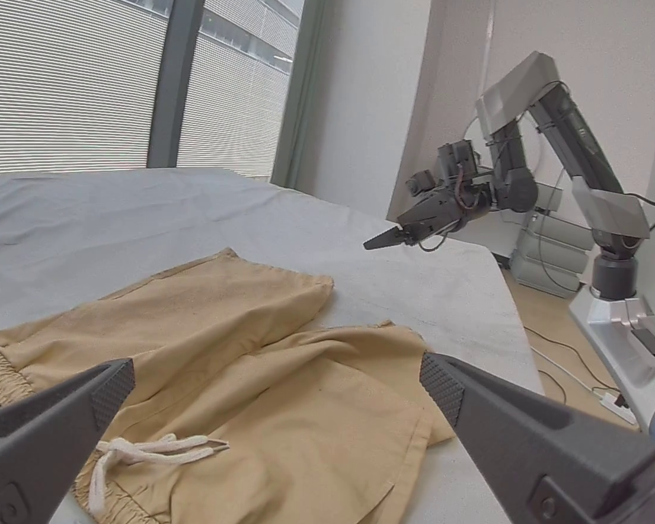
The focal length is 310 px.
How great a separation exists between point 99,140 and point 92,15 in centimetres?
54.5

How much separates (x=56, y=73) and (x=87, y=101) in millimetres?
178

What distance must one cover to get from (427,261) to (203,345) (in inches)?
28.13

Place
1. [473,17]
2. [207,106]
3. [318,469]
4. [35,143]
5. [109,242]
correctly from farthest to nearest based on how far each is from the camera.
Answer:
[473,17] → [207,106] → [35,143] → [109,242] → [318,469]

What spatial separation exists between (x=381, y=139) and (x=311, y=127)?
53.0 cm

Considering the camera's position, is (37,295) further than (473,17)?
No

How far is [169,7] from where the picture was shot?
1024 mm

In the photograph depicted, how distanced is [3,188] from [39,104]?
0.460 m

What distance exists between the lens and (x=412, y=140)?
215.6cm

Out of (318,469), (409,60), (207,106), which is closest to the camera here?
(318,469)

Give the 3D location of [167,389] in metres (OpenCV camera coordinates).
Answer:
(-0.138, 0.120, 0.247)

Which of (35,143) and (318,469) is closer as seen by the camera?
(318,469)

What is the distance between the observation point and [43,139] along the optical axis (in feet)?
2.576

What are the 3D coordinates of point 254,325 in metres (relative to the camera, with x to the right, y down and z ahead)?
(-0.083, 0.075, 0.354)

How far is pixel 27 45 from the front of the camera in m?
0.570

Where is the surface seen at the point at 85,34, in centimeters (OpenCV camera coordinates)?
(-93.4, -87.6, 74.9)

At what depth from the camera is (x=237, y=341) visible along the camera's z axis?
33.2 centimetres

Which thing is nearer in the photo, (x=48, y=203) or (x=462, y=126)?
(x=48, y=203)

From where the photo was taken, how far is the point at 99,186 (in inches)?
30.76

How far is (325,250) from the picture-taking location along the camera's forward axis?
764mm

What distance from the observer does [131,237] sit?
1.740ft

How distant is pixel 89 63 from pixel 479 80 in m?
2.855

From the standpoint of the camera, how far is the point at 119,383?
0.258 feet
